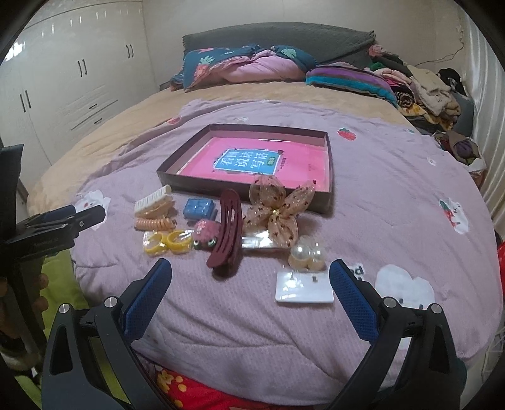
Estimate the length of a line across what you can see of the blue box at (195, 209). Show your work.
True size ≈ 4.7 cm
Opposite edges: (183, 209), (214, 209)
Size in the image = 214 - 183 = 31 px
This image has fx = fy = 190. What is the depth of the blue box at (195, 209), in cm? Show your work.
Distance from the camera = focal length · true size / size in the image = 190 · 4.7 / 31 = 28.8 cm
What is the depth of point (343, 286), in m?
0.09
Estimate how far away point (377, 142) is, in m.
0.43
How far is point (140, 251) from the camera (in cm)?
24.8
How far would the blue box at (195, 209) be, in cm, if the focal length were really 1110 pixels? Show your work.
Distance from the camera = focal length · true size / size in the image = 1110 · 4.7 / 31 = 168.3 cm
